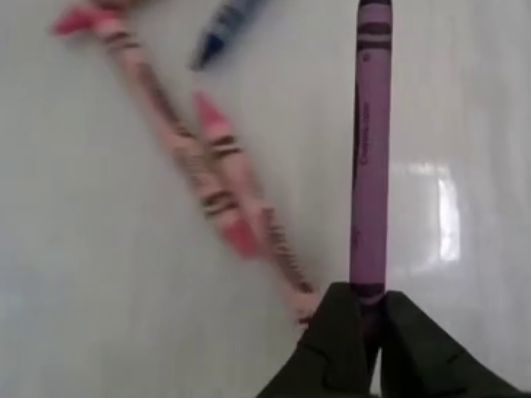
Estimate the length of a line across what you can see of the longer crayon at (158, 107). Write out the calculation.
Real size ≈ 9.1 cm
Endpoints: (100, 11), (249, 256)
Size in pixels = √((249 - 100)² + (256 - 11)²) = 287 px
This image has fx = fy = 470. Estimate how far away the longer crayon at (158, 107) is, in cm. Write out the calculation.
Depth = focal length × real size / size in pixels = 470 × 9.1 / 287 = 14.9 cm
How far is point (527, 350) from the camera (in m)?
0.146
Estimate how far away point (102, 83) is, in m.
0.149
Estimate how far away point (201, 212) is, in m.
0.144
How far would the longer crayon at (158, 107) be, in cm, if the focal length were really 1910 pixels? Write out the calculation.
Depth = focal length × real size / size in pixels = 1910 × 9.1 / 287 = 60.6 cm
